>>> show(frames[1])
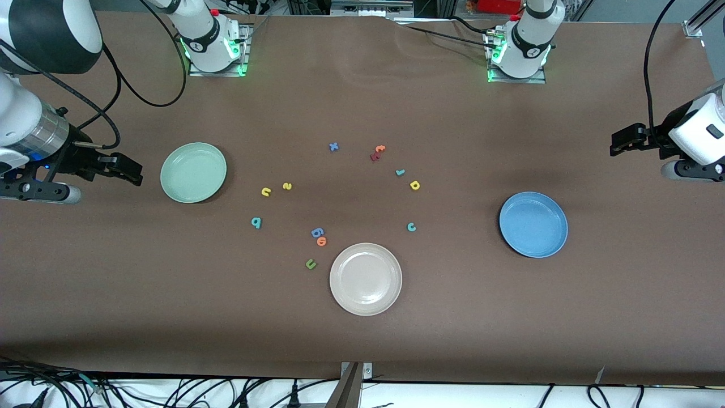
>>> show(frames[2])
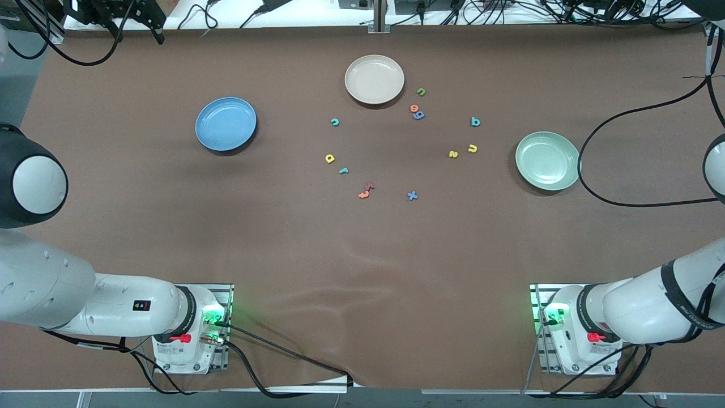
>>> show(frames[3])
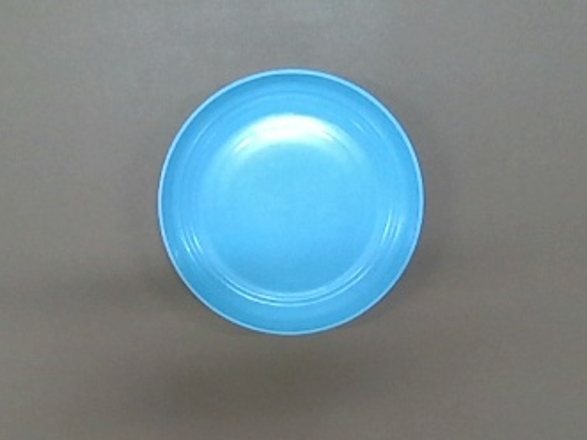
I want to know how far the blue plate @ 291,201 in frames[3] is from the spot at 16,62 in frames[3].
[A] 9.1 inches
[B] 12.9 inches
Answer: A
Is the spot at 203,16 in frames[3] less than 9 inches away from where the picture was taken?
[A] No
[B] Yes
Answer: A
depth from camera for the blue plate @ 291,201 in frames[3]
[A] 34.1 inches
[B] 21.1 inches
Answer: B
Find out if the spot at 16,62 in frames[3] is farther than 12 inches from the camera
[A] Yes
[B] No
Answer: A
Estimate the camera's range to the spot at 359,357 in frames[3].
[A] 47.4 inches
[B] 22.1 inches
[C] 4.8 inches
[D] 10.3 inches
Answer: B
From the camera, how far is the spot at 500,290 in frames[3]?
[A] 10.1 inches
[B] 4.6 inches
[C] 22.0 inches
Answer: C
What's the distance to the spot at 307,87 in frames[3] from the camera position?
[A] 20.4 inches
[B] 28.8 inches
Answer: A
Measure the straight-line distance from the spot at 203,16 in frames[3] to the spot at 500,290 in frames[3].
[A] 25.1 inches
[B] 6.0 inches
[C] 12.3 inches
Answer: C
